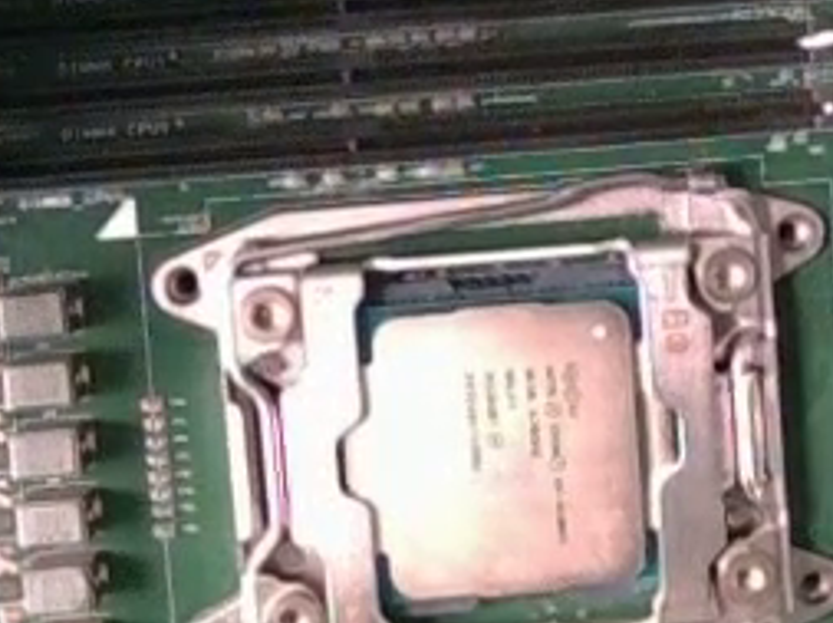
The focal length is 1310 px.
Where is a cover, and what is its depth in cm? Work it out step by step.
Location: (742, 397)
Edges: (232, 464), (780, 409)
Apparent size = sqrt((780 - 232)**2 + (464 - 409)**2) = 551 px
Real size ~ 8.3 cm
Depth = focal length * real size / apparent size = 1310 * 8.3 / 551 = 19.7 cm
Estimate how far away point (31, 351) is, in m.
0.20
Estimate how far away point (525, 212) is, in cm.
19.8
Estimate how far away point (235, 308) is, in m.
0.19
